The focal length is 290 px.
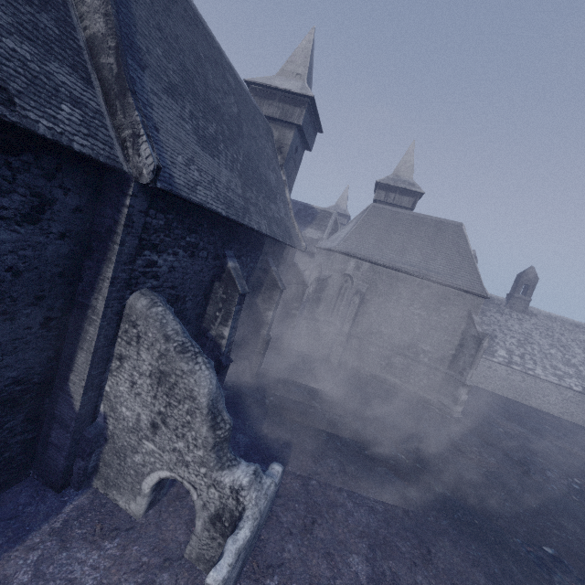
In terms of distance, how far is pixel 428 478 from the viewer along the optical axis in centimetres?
1120

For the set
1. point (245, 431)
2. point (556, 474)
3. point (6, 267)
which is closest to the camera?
point (6, 267)

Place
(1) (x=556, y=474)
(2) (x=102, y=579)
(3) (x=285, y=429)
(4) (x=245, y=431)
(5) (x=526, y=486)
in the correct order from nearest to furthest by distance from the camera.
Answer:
(2) (x=102, y=579)
(4) (x=245, y=431)
(3) (x=285, y=429)
(5) (x=526, y=486)
(1) (x=556, y=474)

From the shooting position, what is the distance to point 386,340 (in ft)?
65.5

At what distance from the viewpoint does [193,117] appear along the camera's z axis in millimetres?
8148

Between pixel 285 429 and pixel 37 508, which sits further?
pixel 285 429

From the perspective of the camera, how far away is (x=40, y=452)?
6.44 metres

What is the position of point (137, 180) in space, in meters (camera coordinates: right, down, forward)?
(-2.89, -2.09, 5.46)

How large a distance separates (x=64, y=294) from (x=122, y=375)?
2044 millimetres

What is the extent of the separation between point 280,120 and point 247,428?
16.7m

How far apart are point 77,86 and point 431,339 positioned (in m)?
19.9

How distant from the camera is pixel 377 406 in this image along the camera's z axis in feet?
53.1

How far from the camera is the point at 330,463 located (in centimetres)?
1021

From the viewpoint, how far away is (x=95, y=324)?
19.3 feet

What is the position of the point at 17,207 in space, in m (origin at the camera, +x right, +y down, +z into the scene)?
(-4.20, -1.31, 4.47)

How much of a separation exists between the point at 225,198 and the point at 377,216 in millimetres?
16734

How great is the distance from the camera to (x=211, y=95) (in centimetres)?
973

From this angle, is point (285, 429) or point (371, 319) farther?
point (371, 319)

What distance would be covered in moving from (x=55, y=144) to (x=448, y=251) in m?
20.9

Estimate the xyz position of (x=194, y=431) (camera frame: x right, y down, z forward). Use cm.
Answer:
(-196, 278, 584)

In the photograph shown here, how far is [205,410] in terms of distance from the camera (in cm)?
580

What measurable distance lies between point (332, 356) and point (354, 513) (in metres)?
11.8
